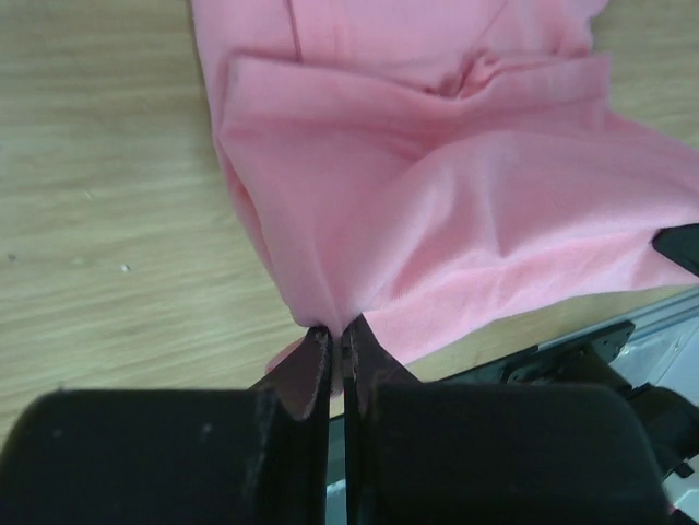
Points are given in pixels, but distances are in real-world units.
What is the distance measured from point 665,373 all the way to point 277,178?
796mm

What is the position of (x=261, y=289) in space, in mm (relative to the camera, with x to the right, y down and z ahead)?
(-54, 15, 262)

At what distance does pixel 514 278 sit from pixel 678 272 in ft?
0.299

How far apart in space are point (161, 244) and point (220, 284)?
0.042 m

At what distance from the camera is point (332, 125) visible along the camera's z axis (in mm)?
199

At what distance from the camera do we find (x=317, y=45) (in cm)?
18.6

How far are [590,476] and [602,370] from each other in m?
0.512

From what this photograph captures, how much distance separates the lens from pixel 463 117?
0.223 metres

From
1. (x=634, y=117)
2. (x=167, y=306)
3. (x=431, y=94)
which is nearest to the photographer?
(x=431, y=94)

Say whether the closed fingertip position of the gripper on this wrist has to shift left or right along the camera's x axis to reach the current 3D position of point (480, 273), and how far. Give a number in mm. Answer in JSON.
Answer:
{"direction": "right", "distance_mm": 57}

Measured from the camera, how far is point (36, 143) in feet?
0.560

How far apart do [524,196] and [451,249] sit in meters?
0.045

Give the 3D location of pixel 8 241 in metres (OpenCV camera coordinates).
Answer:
(-0.151, -0.010, 0.187)

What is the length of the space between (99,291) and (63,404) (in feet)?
0.701

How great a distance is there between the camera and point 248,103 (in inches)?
7.12

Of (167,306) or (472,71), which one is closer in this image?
(472,71)

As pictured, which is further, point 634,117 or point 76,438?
point 634,117

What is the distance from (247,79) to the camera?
0.177m

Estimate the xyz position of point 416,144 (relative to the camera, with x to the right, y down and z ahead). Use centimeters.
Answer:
(3.4, -6.1, 21.8)

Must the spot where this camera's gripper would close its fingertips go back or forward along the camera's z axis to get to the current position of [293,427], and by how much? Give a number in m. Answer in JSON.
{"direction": "back", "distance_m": 0.104}

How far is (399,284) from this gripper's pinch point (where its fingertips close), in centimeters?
2.4

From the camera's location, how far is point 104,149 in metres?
0.182

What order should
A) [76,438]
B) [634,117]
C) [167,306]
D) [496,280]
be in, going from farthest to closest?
1. [634,117]
2. [167,306]
3. [496,280]
4. [76,438]

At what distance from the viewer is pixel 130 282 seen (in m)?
0.223

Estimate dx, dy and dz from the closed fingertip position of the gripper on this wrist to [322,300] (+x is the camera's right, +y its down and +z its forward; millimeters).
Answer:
(-5, -8, -22)

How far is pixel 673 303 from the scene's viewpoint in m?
0.557

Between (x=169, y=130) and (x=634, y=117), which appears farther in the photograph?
(x=634, y=117)
